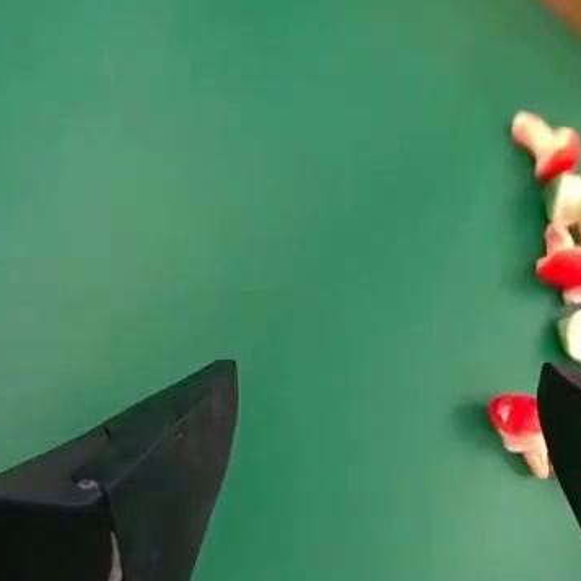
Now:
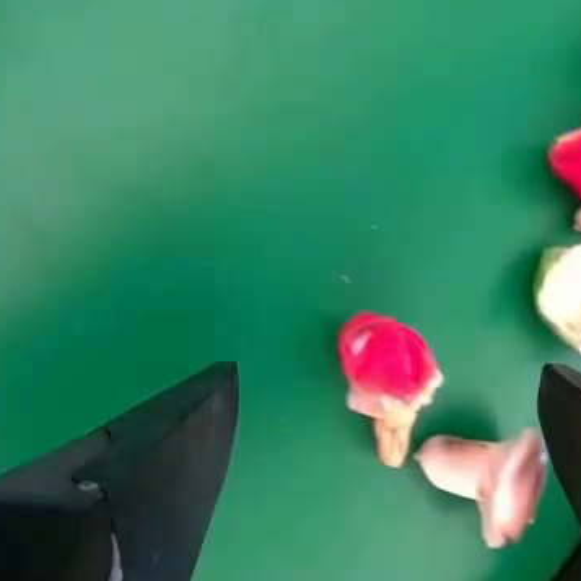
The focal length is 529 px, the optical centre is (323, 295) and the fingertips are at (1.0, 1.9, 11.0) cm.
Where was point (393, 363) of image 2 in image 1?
[530, 416]
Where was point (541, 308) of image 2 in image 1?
[573, 355]
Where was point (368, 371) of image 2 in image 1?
[522, 427]
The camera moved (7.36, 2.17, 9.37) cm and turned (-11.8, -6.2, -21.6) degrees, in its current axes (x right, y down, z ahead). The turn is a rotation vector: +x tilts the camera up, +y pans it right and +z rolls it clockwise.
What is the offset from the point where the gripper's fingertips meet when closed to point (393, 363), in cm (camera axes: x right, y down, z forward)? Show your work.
Same point in image 1: (530, 416)
Lens distortion: small
With the camera's turn undone = (530, 416) rotated by (11.8, 6.2, 21.6) degrees = (548, 388)
Parallax in x = 548 - 393 = 155 px
Pixels from centre = 548 - 323 = 225 px
Depth = (focal length × move right - pixels from centre × move ahead) / parallax = (529 × 7.36 - 225 × 9.37) / 155 = (3893.44 - 2108.25) / 155 = 1785.19 / 155 = 11.5 cm
Right of the camera = (x - centre x) × depth / focal length = (393 - 323) × 11.5 / 529 = 1.5 cm
Down from the camera = (y - centre y) × depth / focal length = (363 - 295) × 11.5 / 529 = 1.5 cm
From the fingertips = (right, down, depth) - fingertips = (1.5, 1.5, 11.5) - (1.0, 1.9, 11.0) = (0.5, -0.4, 0.5) cm
Would closing now pinch that exact spot? maybe
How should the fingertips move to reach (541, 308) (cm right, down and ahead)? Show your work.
Same point in image 1: (573, 355)
Lens distortion: small
With the camera's turn undone = (573, 355) rotated by (11.8, 6.2, 21.6) degrees = (618, 351)
Parallax in x = 618 - 541 = 77 px
Pixels from centre = 618 - 323 = 295 px
Depth = (focal length × move right - pixels from centre × move ahead) / parallax = (529 × 7.36 - 295 × 9.37) / 77 = (3893.44 - 2764.15) / 77 = 1129.29 / 77 = 14.7 cm
Right of the camera = (x - centre x) × depth / focal length = (541 - 323) × 14.7 / 529 = 6.1 cm
Down from the camera = (y - centre y) × depth / focal length = (308 - 295) × 14.7 / 529 = 0.4 cm
From the fingertips = (right, down, depth) - fingertips = (6.1, 0.4, 14.7) - (1.0, 1.9, 11.0) = (5.1, -1.5, 3.7) cm
Would closing now pinch that exact spot? no
